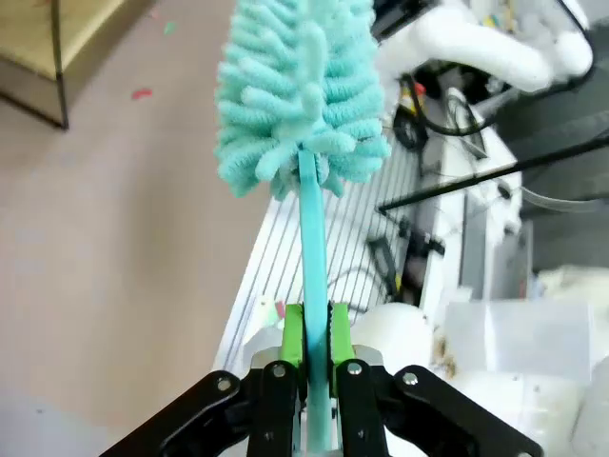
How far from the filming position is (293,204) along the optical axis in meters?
0.826

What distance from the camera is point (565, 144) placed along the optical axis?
2348 millimetres

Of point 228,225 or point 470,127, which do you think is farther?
point 470,127

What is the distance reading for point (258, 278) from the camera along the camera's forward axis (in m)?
0.751

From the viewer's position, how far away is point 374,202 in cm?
98.0

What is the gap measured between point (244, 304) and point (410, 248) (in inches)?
20.19

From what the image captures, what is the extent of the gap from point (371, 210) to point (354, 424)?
2.986 feet

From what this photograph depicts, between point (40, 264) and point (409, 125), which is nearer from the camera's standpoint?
point (40, 264)

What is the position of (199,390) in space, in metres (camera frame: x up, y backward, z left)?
(-0.049, -0.096, 0.033)

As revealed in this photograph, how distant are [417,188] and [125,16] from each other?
3.185 feet

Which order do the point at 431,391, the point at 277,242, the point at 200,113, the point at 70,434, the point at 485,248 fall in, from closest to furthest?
the point at 431,391 → the point at 70,434 → the point at 200,113 → the point at 277,242 → the point at 485,248

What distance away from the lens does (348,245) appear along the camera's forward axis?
90.3 centimetres

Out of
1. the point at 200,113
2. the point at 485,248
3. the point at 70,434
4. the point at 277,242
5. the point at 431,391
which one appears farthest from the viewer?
the point at 485,248

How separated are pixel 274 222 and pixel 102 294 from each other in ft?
1.415

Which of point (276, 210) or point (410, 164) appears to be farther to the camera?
point (410, 164)

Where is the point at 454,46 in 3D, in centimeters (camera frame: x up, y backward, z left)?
(43.7, -67.2, -35.0)

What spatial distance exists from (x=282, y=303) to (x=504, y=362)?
515mm

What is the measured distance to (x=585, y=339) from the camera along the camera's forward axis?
456 mm

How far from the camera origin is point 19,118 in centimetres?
39.3

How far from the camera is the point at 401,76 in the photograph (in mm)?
892

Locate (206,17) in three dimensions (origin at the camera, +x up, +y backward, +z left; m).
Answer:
(0.448, -0.600, 0.205)

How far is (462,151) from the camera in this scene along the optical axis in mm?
1112
